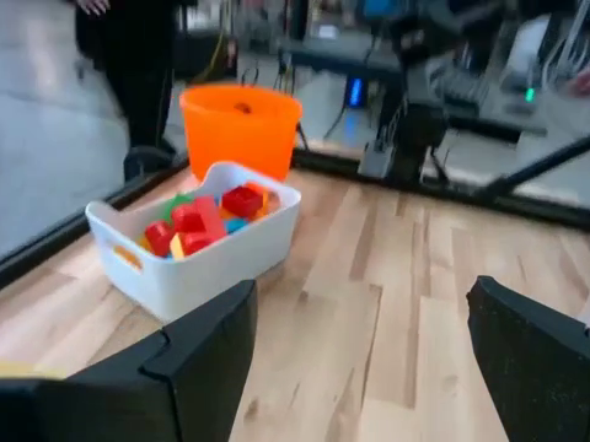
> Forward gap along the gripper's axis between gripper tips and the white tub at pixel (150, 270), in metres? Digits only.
0.209
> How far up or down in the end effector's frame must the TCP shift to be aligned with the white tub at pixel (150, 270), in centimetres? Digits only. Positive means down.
9.7
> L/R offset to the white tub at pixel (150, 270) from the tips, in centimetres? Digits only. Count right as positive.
-16.0
